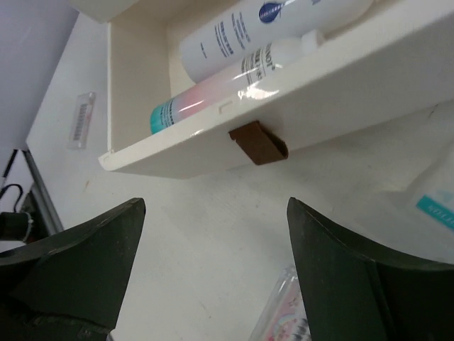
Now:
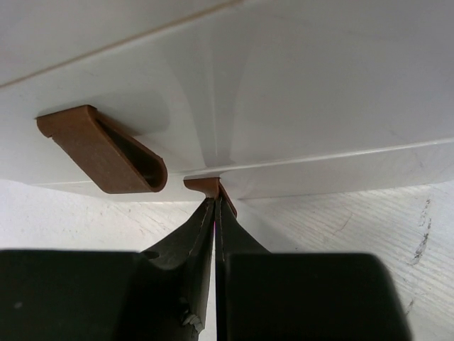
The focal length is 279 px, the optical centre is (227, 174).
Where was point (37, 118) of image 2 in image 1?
moved
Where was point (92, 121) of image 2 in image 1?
moved
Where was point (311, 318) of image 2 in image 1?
on the gripper
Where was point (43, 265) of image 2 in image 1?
on the gripper
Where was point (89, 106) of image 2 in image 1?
moved
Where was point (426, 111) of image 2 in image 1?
out of view
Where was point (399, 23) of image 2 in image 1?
out of view
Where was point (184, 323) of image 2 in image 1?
on the gripper
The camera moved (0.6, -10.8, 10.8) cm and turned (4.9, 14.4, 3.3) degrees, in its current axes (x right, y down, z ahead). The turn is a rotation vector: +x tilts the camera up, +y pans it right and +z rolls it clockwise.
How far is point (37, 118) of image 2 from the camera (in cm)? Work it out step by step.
Same point in image 1: it moved, so can't triangulate
Depth by eye ≈ 7.5 cm
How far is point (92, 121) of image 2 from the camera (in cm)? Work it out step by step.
Same point in image 1: it moved, so can't triangulate
Depth by eye ≈ 6.9 cm
